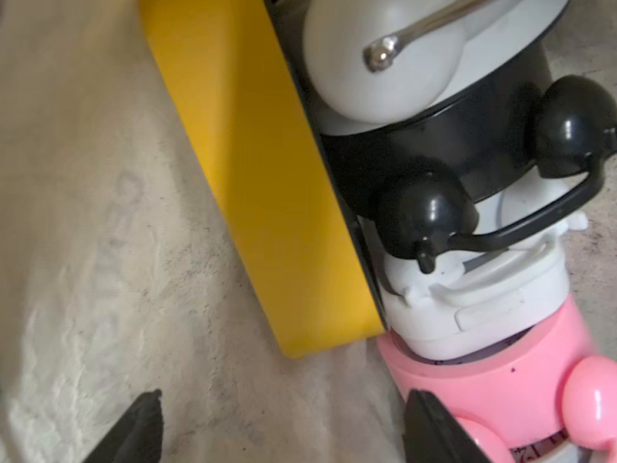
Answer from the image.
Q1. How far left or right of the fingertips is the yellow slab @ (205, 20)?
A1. About 3 centimeters left, I think.

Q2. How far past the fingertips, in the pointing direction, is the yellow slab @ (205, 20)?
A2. Looks like 8 centimeters.

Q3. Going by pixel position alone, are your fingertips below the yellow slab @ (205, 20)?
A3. Yes.

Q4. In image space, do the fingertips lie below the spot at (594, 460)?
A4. No.

